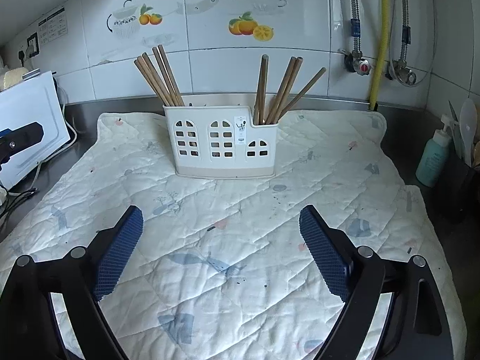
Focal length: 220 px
(1) Width across the white plastic utensil caddy at (215,142), please. Report lengths in mm. No need to be exact.
Solution: roughly 187mm
(2) Work out how far the white plastic utensil caddy at (215,142) is from the camera's viewpoint. Report lengths in mm. No need to be exact.
Solution: roughly 372mm
